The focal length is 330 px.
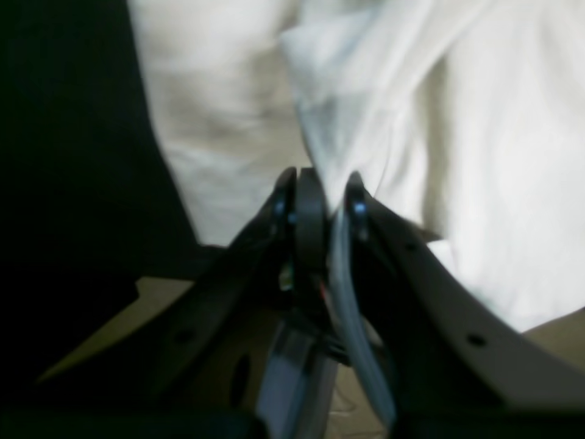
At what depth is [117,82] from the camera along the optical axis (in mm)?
201

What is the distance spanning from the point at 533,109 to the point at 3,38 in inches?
11.34

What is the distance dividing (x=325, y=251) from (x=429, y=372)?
0.143 feet

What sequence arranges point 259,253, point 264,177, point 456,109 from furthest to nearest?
1. point 264,177
2. point 456,109
3. point 259,253

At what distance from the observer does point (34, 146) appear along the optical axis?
23.7cm

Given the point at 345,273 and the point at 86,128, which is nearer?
the point at 345,273

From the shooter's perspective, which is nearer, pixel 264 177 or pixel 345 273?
pixel 345 273

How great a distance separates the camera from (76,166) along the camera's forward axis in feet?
0.775

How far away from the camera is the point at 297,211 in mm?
95

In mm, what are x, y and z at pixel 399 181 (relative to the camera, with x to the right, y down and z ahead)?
(55, -19, 166)

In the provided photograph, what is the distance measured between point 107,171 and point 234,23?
129 millimetres

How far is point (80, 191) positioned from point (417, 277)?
0.811ft

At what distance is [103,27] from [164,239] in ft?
0.427

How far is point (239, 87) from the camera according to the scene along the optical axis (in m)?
0.181

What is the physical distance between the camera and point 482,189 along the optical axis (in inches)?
6.20

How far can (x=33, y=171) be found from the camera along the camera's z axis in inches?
9.73

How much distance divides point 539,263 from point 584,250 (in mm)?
23

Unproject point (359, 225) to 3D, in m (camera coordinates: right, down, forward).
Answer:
(0.019, 0.002, 0.090)

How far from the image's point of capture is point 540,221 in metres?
0.161

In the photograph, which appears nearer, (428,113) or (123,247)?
(428,113)

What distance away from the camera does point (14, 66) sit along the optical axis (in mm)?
214

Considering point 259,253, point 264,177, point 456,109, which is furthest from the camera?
point 264,177

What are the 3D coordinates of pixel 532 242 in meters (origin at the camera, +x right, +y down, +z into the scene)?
(0.129, 0.013, 0.167)
